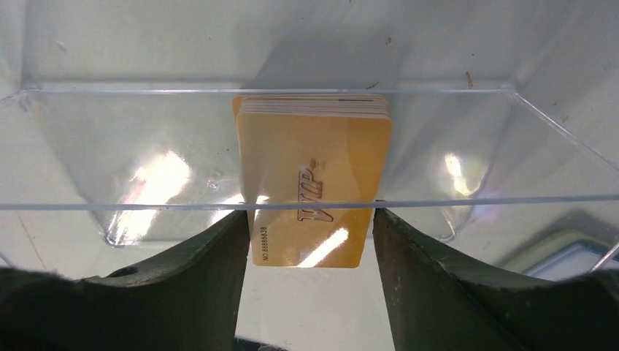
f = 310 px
[request] I'd like to know the distance between pixel 549,69 and pixel 66,175. Answer in cm. Tell me briefly.
[reply] The distance separating pixel 549,69 and pixel 66,175 is roughly 20.7 centimetres.
[request] I'd like to know the distance between pixel 200,322 and pixel 528,241. Answer in cm. Tell me briefly.
[reply] The distance separating pixel 200,322 and pixel 528,241 is roughly 18.5 centimetres.
[request] I'd like to know the distance between pixel 462,142 and pixel 309,152. Answer in cm. Tell me briefly.
[reply] The distance separating pixel 462,142 and pixel 309,152 is roughly 7.0 centimetres.
[request] From the viewpoint of this shot, is pixel 309,152 under 6.5 centimetres away? True or false?
[reply] False.
